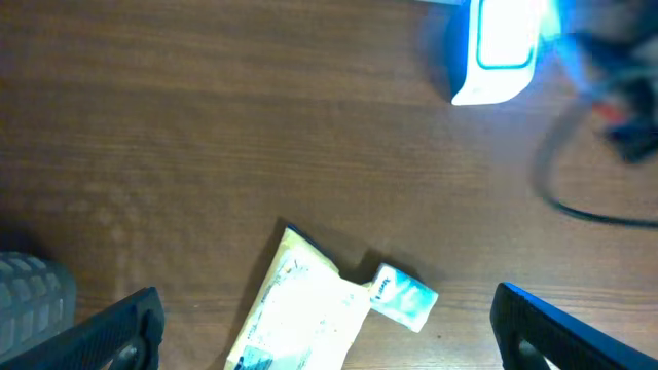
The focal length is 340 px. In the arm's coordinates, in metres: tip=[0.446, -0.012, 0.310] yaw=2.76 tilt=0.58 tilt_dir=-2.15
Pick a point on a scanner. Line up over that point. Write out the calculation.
Scanner: at (498, 51)
Spot straight below the gripper: (296, 243)
Error right in the picture ≈ 0.227 m
Error up in the picture ≈ 0.226 m
Picture right, in the arm's axes = (cos(yaw), sin(yaw)) = (cos(2.76), sin(2.76)) = (-0.928, 0.372)
Picture up, in the arm's axes = (-sin(yaw), cos(yaw)) = (-0.372, -0.928)
Move = error right × picture right + error up × picture up = 0.227 × (-0.928, 0.372) + 0.226 × (-0.372, -0.928) = (-0.295, -0.125) m
New position = tip + move = (0.446, -0.012) + (-0.295, -0.125) = (0.151, -0.137) m
Distance to move = √((-0.295)² + (-0.125)²) = 0.320 m
Lined up before the move (within 0.02 m)? 0.320 ≥ 0.02, so no
